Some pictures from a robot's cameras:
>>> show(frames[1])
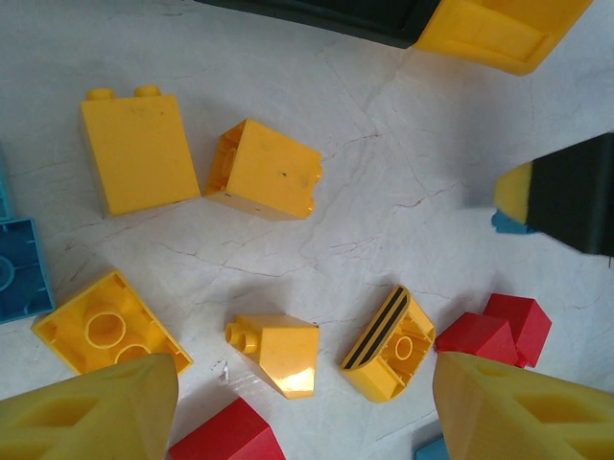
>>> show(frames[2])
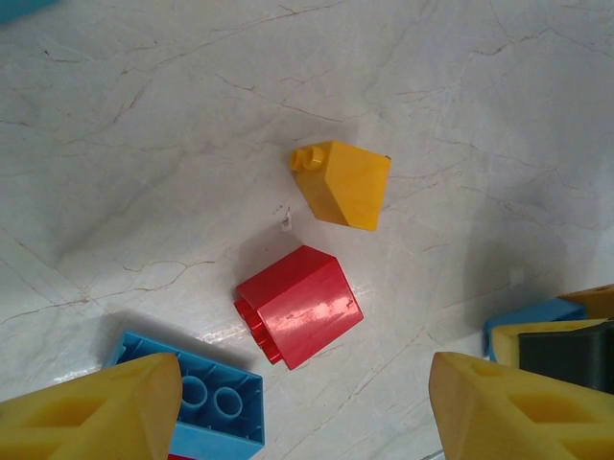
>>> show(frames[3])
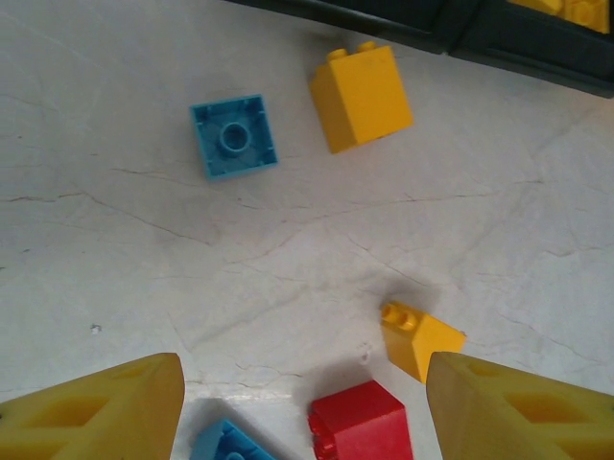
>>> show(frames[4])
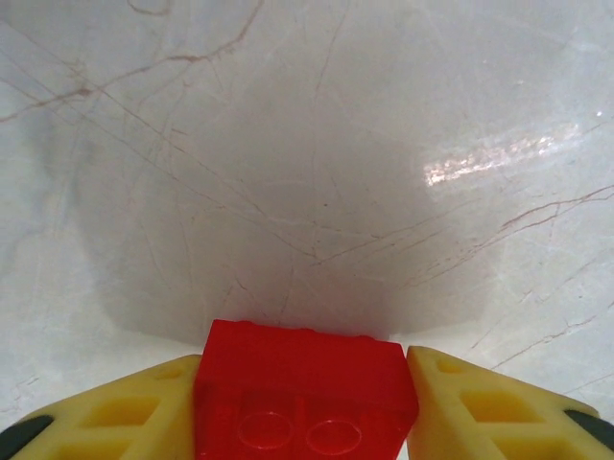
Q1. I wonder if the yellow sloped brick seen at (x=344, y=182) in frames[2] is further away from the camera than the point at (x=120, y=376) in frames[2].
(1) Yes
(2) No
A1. 1

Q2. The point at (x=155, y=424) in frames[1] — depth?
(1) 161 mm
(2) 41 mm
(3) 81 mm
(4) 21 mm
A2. 3

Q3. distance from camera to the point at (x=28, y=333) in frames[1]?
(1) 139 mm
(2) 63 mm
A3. 1

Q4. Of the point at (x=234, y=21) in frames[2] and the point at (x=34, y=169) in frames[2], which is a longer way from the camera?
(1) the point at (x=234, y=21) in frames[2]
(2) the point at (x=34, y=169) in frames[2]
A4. 1

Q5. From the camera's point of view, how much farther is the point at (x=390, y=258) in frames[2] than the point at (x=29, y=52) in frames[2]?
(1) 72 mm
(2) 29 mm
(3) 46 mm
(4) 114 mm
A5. 1

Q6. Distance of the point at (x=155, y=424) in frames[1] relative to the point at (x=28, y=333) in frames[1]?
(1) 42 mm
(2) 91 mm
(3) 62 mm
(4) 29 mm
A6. 2

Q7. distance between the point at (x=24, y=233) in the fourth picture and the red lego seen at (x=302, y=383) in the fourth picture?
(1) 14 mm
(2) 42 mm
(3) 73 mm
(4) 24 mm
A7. 3

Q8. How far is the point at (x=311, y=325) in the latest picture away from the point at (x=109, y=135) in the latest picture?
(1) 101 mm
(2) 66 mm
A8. 2

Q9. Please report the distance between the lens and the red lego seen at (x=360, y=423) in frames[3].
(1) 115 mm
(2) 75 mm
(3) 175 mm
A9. 3

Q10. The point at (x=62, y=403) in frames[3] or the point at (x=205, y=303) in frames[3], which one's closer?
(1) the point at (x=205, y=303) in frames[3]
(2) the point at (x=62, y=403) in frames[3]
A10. 2

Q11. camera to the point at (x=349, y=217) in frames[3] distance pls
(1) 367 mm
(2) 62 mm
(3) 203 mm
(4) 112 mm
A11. 3

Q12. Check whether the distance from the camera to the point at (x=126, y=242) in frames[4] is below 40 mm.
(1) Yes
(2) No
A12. 2

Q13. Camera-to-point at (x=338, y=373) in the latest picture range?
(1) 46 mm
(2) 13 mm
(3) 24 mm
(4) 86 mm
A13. 4

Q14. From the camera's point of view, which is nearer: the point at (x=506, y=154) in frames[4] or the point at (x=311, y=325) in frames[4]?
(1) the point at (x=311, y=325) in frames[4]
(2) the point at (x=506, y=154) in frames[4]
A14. 2

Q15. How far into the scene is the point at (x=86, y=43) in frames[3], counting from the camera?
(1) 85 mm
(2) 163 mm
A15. 2

